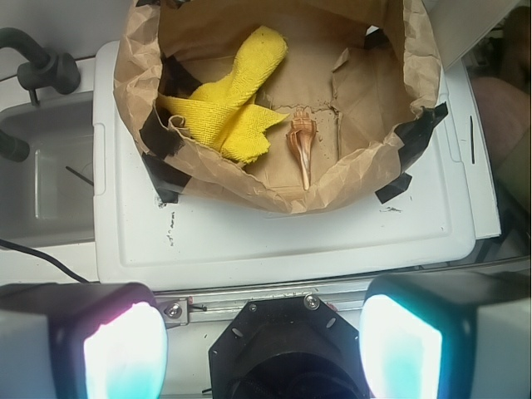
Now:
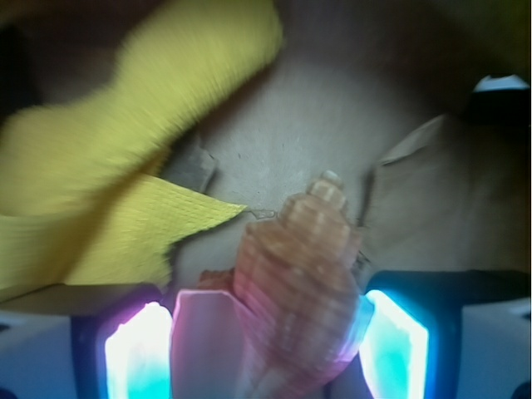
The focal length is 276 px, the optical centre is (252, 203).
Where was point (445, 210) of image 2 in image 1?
[367, 86]
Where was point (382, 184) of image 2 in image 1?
[338, 82]
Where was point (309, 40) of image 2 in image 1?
[295, 35]
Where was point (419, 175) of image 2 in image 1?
[352, 75]
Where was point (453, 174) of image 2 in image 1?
[366, 71]
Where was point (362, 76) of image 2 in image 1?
[319, 43]
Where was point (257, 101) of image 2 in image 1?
[281, 63]
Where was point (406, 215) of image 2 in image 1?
[351, 92]
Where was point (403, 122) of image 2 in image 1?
[340, 56]
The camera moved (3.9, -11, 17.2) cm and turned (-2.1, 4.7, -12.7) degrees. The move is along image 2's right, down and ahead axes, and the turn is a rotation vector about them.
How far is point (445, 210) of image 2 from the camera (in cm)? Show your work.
In image 1: (367, 86)
Lens distortion: too large to triangulate
Estimated depth ≈ 11.6 cm
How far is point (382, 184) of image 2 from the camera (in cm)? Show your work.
In image 1: (338, 82)
Lens distortion: small
With the camera's turn undone = (338, 82) rotated by (2.1, -4.7, 12.7) degrees = (340, 92)
Disparity in y = 92 - 184 = -92 px
Pixels from centre = 92 - 203 = -111 px
Depth = (focal length × move down - pixels from centre × move ahead) / disparity = (276 × (-11) - (-111) × 17.2) / (-92) = (-3036 - (-1909.2)) / (-92) = -1126.8 / (-92) = 12.2 cm
